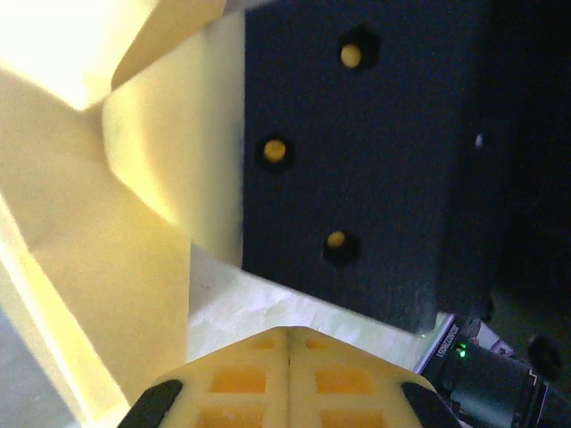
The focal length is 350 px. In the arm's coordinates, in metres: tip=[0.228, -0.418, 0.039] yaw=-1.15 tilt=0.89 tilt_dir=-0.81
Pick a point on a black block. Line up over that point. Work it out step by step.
Black block: pixel (357, 160)
Where the gripper would land: (231, 294)
Offset right in the picture ≈ -0.024 m (measured in the arm's xy plane; from this camera angle, the point appears right of the landing spot)
Offset up in the picture ≈ 0.048 m
Picture right, in the arm's axes = (cos(yaw), sin(yaw)) = (cos(-1.15), sin(-1.15)) = (0.408, -0.913)
Picture up, in the arm's axes = (-sin(yaw), cos(yaw)) = (0.913, 0.408)
Move = offset right * picture right + offset up * picture up = -0.024 * (0.408, -0.913) + 0.048 * (0.913, 0.408) = (0.034, 0.041) m
Target = tip + move = (0.228, -0.418) + (0.034, 0.041) = (0.262, -0.377) m
Distance to move = sqrt(0.034^2 + 0.041^2) = 0.053 m
Lined up already (within 0.02 m)? 0.053 >= 0.02, so no
